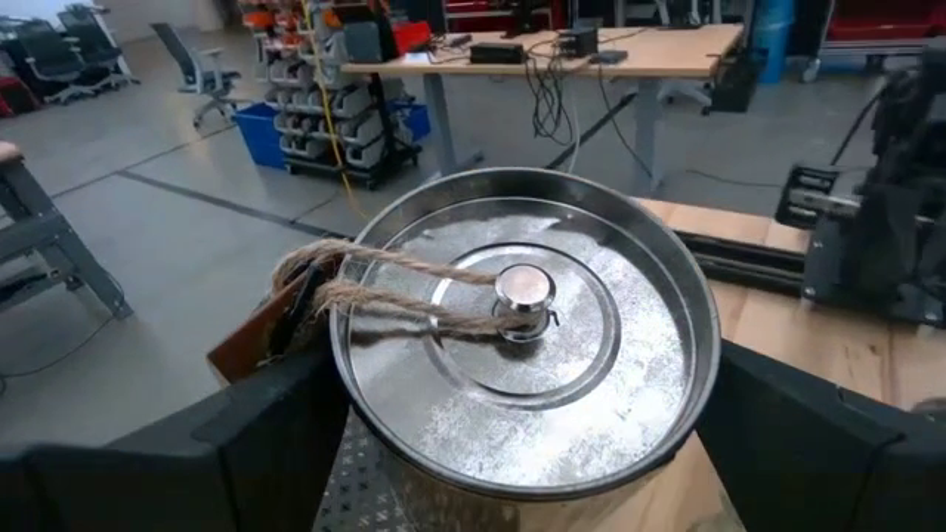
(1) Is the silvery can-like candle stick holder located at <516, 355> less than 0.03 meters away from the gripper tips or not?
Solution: yes
